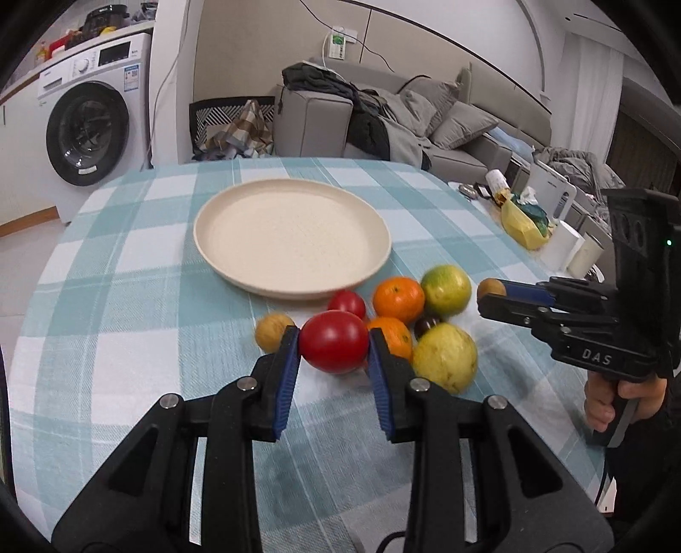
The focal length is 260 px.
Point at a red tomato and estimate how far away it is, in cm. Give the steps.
Position in the image: (334, 338)
Edge pixels: (298, 342), (368, 342)
Apparent size = 368 - 298 = 70 px
True size ~ 3.0 cm
Distance = focal length * true size / apparent size = 260 * 3.0 / 70 = 11.1 cm
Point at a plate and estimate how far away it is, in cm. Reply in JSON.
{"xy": [284, 238], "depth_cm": 26.6}
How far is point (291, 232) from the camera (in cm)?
27.6
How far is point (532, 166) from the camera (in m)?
0.651
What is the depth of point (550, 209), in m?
0.649
